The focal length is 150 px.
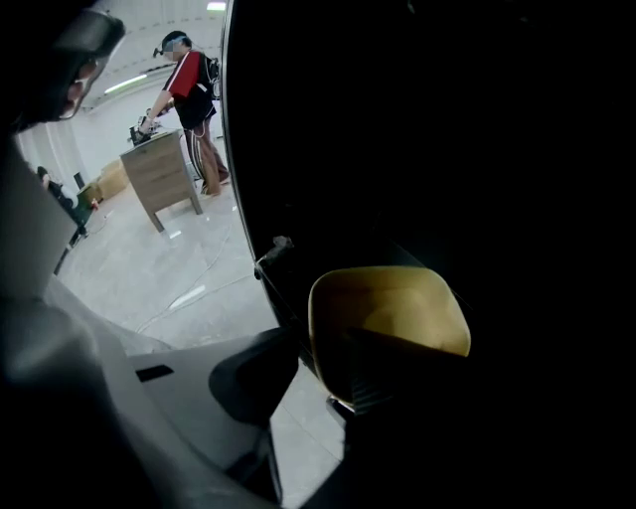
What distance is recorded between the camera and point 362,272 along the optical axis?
0.454 ft

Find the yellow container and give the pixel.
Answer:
(387,307)

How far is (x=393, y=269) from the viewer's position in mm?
139
